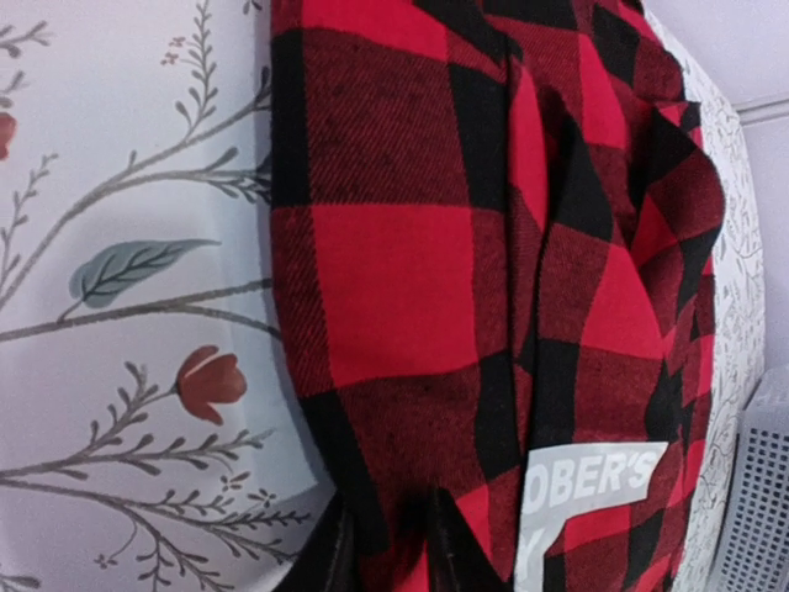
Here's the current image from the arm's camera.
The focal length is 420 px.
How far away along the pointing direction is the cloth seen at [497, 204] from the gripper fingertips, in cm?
3.8

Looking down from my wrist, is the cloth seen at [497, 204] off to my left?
No

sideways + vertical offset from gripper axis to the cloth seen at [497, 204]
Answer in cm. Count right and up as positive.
(2.6, 6.3)

